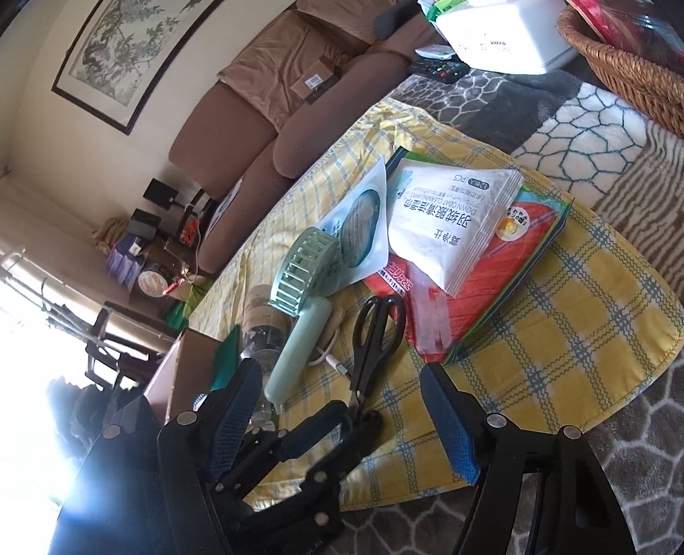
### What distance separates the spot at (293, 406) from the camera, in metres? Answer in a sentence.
The estimated depth of the spot at (293, 406) from the camera is 0.248 metres.

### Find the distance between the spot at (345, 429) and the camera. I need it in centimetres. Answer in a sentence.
From the viewpoint of this photo, the spot at (345, 429) is 17.5 centimetres away.

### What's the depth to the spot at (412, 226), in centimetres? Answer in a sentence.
The z-distance from the camera to the spot at (412, 226) is 19.2 centimetres.

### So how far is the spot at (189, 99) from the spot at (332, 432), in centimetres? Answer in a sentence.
The distance separating the spot at (189, 99) and the spot at (332, 432) is roughly 193.1 centimetres.

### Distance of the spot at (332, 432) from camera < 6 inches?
No.

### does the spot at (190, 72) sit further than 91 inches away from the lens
No.

